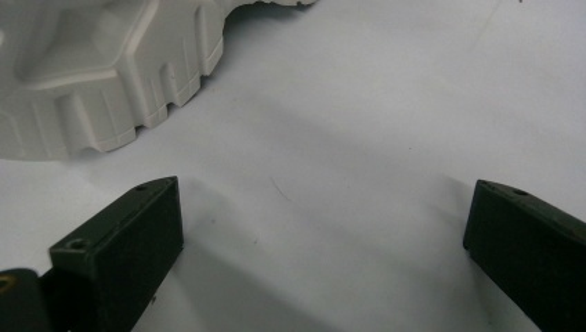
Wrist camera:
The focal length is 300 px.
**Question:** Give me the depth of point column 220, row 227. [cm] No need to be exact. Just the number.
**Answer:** 13

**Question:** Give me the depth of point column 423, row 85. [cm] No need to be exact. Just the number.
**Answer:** 16

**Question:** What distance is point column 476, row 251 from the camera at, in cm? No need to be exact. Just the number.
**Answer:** 9

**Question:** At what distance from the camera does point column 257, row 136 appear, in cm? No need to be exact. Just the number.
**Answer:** 15

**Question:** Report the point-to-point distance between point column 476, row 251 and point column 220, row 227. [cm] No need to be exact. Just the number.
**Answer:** 10

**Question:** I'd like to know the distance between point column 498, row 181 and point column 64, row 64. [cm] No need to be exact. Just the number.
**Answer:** 19

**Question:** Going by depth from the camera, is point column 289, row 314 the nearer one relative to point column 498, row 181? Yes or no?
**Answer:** Yes

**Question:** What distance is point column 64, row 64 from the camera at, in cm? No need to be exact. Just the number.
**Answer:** 11

